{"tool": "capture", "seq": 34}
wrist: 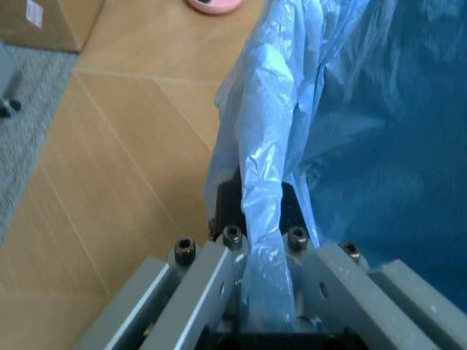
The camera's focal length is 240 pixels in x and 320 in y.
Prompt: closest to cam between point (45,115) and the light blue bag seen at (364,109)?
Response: the light blue bag seen at (364,109)

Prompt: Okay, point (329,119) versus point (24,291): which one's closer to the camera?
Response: point (329,119)

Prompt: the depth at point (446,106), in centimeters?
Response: 18.5 centimeters

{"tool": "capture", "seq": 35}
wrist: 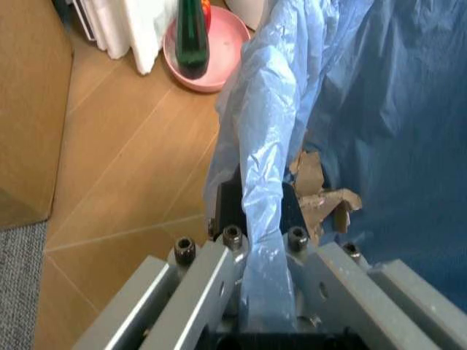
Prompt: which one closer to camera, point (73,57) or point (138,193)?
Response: point (138,193)

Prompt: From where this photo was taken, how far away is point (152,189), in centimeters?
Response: 47.6 centimeters

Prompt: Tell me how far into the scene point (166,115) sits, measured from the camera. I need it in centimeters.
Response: 54.1 centimeters

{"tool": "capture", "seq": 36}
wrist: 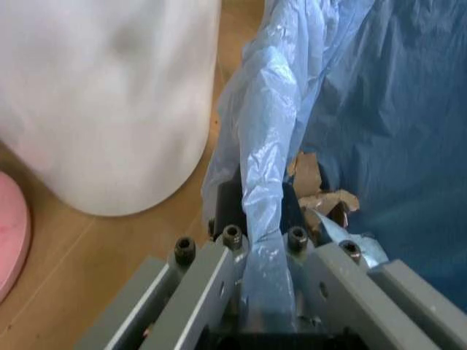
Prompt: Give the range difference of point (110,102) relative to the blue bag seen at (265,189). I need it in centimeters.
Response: 15.1 centimeters

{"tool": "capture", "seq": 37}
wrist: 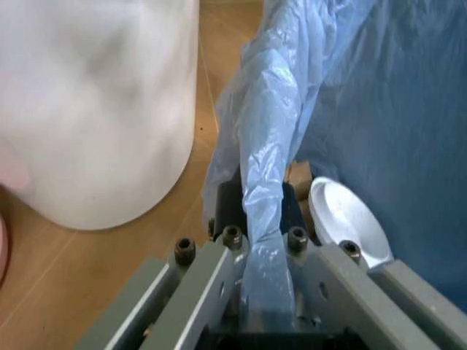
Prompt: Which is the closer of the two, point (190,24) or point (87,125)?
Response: point (87,125)

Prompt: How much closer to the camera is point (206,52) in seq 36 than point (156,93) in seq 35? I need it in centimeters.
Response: 24.1 centimeters

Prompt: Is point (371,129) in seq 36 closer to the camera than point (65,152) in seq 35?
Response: yep

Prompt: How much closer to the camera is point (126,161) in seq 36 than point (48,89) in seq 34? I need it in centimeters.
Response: 24.6 centimeters

